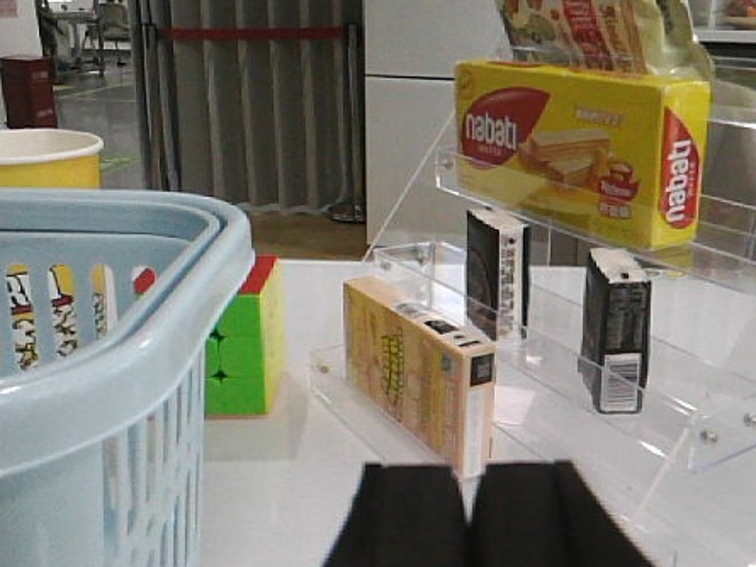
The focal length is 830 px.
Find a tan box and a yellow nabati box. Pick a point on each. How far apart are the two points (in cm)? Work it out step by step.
Tan box: at (422, 365), depth ≈ 51.2 cm
Yellow nabati box: at (597, 150), depth ≈ 48.2 cm
Difference in the image plane ≈ 16.3 cm
Depth difference = 51.2 - 48.2 = 3.0 cm
Distance = sqrt(difference in the image plane^2 + depth difference^2) = sqrt(16.3^2 + 3.0^2) = 16.6 cm
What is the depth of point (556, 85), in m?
0.502
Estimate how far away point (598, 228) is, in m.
0.494
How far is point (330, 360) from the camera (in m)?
0.613
